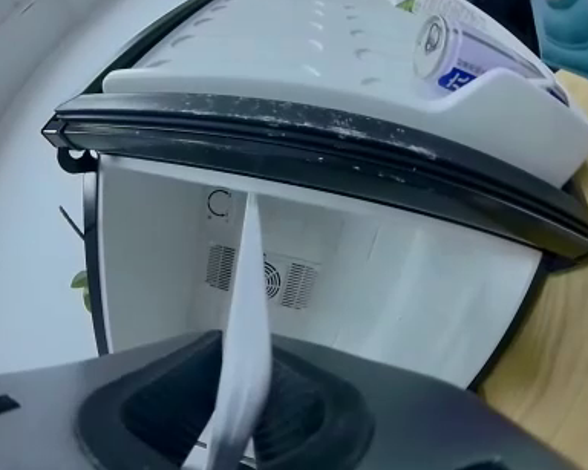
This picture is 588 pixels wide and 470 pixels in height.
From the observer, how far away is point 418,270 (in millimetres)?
344

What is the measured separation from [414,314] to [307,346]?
306mm

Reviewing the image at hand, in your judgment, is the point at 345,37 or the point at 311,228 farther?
the point at 311,228

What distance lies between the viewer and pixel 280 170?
12.8cm

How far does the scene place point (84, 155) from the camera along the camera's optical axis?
0.141 meters

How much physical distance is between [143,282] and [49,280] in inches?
31.86

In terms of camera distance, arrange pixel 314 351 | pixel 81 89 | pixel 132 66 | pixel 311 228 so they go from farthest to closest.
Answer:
pixel 311 228 → pixel 132 66 → pixel 81 89 → pixel 314 351

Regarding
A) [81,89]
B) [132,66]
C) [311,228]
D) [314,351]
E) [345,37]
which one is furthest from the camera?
[311,228]

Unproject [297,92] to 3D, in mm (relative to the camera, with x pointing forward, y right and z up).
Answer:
(113, 5, 76)

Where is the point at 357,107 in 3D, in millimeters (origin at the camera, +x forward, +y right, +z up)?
(115, 36, 66)

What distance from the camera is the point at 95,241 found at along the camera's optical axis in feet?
0.581

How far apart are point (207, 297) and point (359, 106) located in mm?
424

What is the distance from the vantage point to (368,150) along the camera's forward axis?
0.361 ft

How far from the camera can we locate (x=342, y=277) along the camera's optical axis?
402 mm

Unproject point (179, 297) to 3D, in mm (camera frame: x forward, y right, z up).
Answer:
(380, -201, -119)

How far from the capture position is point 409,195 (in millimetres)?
127

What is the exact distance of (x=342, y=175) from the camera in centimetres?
12.3

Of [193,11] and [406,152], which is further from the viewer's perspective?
[193,11]

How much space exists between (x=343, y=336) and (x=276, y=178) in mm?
385

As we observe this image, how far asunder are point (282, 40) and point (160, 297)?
0.366 m

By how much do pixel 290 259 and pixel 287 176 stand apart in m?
0.277

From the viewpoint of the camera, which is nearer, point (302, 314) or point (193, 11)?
point (193, 11)

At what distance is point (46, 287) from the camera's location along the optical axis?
576 mm
